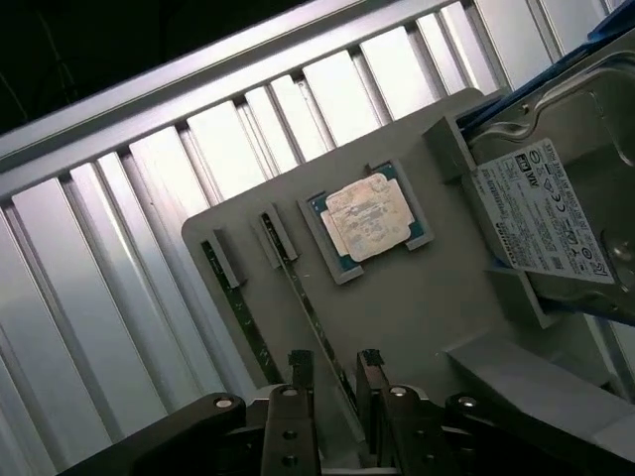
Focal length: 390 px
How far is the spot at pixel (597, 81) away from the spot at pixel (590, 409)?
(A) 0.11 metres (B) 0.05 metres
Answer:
A
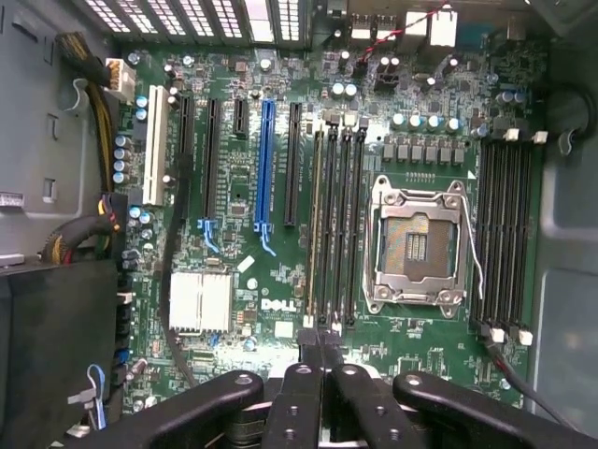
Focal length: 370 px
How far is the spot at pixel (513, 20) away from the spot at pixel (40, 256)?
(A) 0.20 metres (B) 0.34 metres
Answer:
B
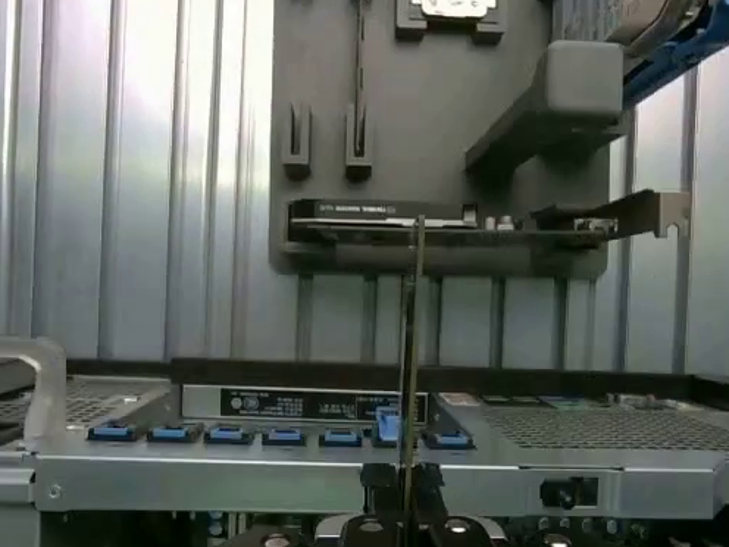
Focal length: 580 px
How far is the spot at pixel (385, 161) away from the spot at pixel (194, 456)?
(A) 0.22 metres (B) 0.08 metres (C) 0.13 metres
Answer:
A
